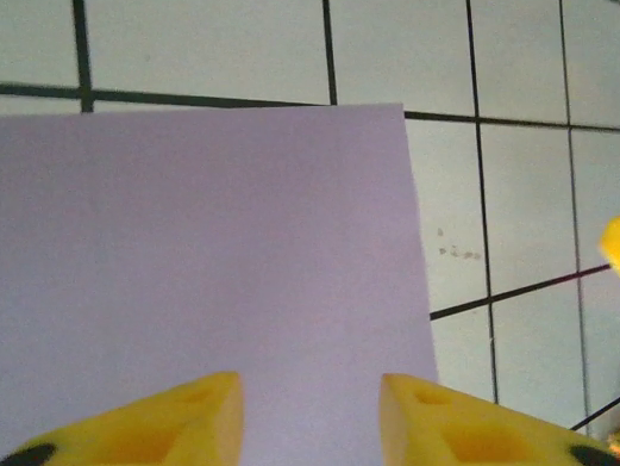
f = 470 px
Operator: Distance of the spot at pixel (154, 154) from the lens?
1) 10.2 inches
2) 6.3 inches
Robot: 2)
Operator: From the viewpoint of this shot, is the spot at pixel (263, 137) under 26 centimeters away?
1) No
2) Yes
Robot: 2)
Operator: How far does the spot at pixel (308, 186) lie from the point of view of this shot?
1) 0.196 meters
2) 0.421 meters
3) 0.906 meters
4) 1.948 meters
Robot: 1)
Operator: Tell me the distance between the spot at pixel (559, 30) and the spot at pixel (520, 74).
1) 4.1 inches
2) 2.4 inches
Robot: 2)
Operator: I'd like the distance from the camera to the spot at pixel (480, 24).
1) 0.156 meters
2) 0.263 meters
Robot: 2)
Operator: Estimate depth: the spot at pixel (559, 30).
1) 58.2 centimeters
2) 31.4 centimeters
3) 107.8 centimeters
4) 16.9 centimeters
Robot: 2)
